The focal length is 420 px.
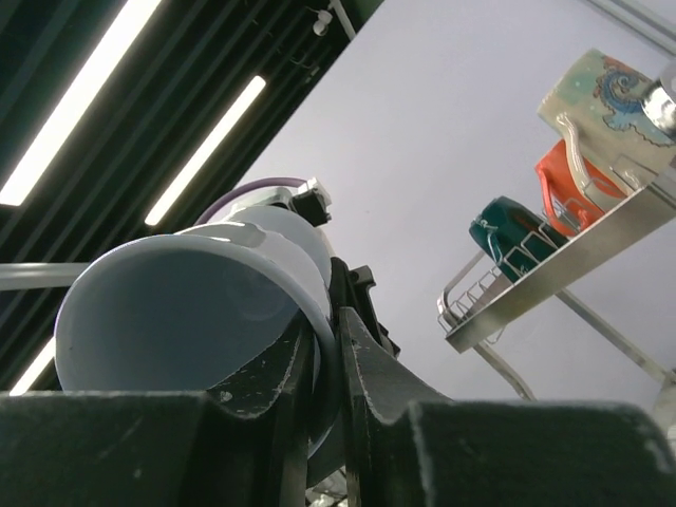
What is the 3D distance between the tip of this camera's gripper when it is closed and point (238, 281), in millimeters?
44

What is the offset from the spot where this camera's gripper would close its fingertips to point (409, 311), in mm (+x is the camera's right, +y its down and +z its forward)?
(153, 93, 717)

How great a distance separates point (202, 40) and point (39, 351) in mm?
2321

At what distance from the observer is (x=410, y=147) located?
2.839 ft

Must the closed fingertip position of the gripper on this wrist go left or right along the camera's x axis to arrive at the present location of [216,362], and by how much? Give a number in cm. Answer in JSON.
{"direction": "left", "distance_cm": 4.5}

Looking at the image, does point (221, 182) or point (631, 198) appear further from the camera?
point (221, 182)

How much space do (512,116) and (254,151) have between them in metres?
2.38

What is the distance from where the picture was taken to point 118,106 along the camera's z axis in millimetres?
1932

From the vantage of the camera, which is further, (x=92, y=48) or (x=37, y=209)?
(x=37, y=209)

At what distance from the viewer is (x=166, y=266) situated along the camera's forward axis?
14.5cm

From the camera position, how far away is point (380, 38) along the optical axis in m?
0.89

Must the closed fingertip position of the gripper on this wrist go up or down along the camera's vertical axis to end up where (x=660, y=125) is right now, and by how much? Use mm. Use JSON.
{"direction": "up", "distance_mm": 117}

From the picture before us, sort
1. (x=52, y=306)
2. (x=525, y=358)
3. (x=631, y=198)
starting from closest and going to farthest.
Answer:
(x=631, y=198)
(x=525, y=358)
(x=52, y=306)

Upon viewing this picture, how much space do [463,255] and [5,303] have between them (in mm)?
2598

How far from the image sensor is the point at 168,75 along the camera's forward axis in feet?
6.72

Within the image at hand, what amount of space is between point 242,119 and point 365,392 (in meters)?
2.85

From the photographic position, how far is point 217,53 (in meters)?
2.14

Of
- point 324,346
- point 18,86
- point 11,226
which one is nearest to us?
point 324,346

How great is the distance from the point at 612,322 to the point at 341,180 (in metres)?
0.59

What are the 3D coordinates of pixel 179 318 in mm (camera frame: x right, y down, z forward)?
(-60, 23, 157)

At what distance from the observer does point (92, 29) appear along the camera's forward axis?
5.240ft

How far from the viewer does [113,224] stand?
2.49 m

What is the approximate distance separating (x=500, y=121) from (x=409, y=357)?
508 mm

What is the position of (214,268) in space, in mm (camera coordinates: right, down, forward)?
(-49, 5, 164)

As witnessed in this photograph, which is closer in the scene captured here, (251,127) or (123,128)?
(123,128)

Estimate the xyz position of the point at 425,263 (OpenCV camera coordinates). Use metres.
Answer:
(0.180, 0.013, 0.856)

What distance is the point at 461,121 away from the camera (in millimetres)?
832
